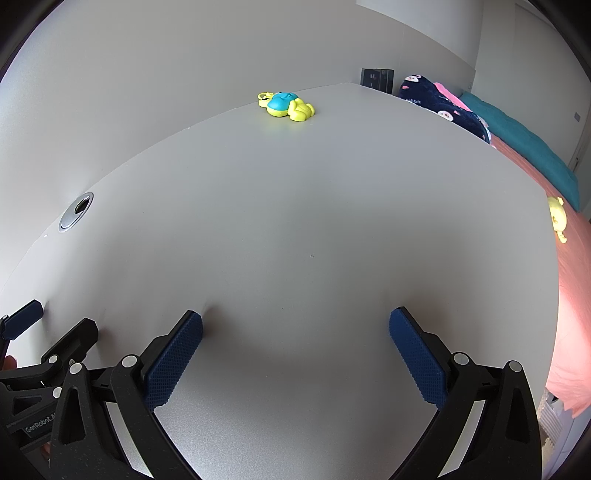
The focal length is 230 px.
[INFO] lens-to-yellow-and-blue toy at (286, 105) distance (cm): 24.4
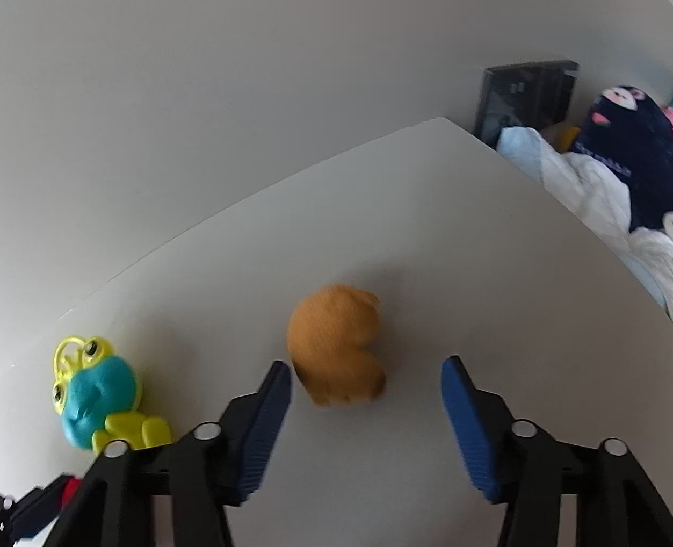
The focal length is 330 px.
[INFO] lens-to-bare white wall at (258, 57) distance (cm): 13.9
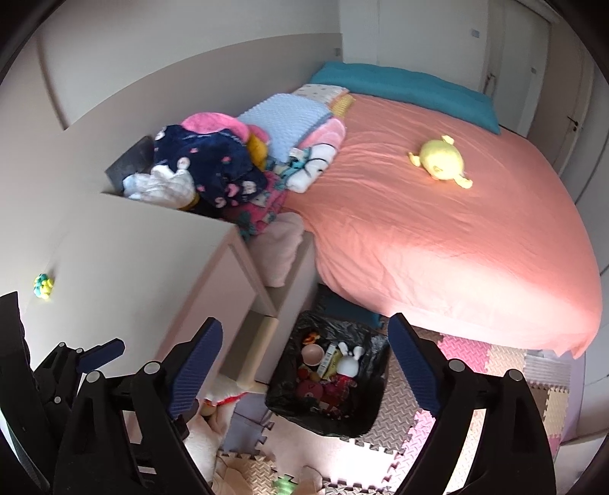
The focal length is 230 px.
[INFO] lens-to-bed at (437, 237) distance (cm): 60.6
